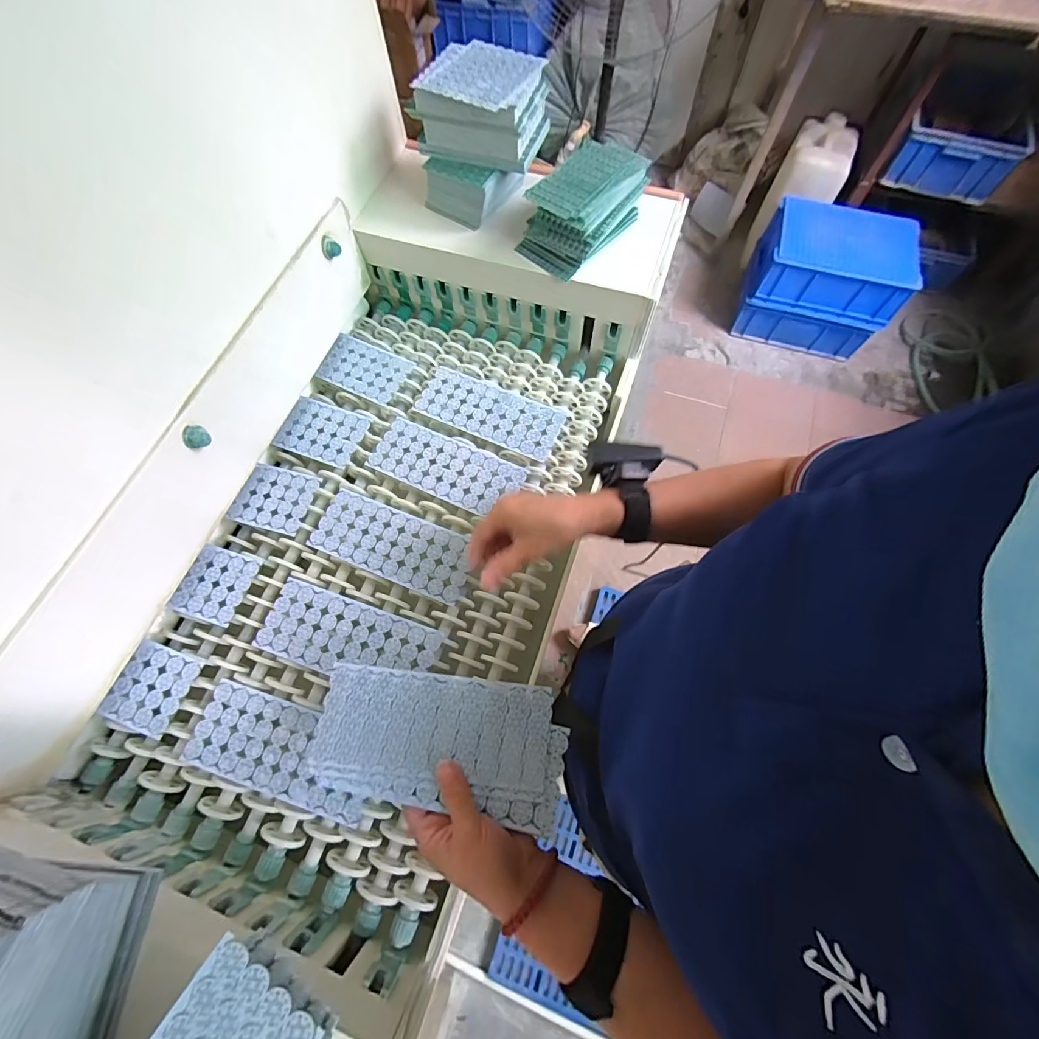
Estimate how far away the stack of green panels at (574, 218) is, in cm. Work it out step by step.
Opposite edges: (523, 257), (640, 154)
Real size ≈ 19.4 cm
Size in the image = √((640 - 523)² + (257 - 154)²) = 156 px
Focal length ≈ 450 px
Depth = focal length · real size / size in the image = 450 · 19.4 / 156 = 56.0 cm
